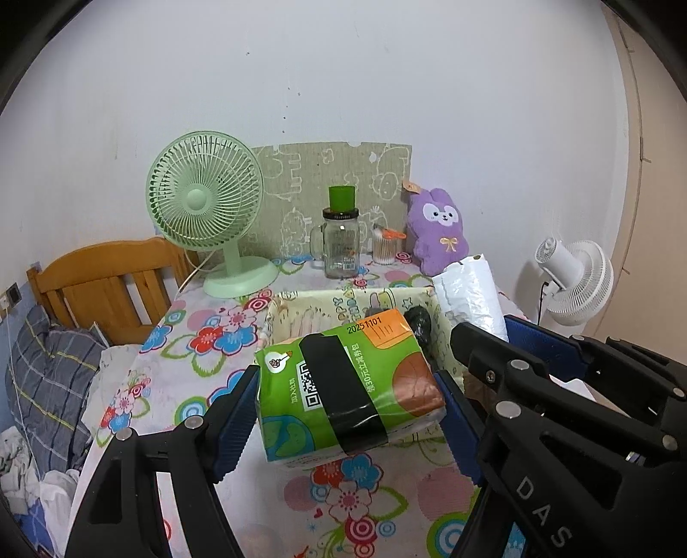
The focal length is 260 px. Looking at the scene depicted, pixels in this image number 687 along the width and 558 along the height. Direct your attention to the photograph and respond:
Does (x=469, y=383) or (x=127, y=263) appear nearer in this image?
(x=469, y=383)

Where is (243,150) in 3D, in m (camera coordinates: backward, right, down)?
(-0.346, -0.162, -0.237)

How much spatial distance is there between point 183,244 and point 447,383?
18.92 inches

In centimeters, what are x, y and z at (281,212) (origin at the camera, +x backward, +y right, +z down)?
(-61.1, -16.0, -21.5)

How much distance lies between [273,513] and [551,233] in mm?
1057

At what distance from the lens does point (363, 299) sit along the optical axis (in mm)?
317

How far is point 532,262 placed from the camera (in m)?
0.761

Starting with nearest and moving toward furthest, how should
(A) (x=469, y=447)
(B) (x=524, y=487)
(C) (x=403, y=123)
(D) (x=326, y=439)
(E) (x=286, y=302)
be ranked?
1. (B) (x=524, y=487)
2. (A) (x=469, y=447)
3. (D) (x=326, y=439)
4. (E) (x=286, y=302)
5. (C) (x=403, y=123)

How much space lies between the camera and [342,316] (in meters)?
0.324

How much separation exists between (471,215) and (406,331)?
68.4cm

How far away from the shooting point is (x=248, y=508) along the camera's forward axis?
177 millimetres

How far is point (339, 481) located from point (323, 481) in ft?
0.050

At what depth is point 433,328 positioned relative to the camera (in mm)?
294

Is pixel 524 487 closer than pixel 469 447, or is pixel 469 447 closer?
pixel 524 487

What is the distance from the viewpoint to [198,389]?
29.9cm

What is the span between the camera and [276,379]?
107 millimetres

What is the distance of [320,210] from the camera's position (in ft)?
2.039

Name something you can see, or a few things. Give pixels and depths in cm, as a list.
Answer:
- cream fabric basket (281, 320): 30.3 cm
- green desk fan (206, 210): 36.6 cm
- green lid (342, 199): 48.2 cm
- cotton-swab holder (384, 249): 60.0 cm
- green tissue pack (348, 386): 10.0 cm
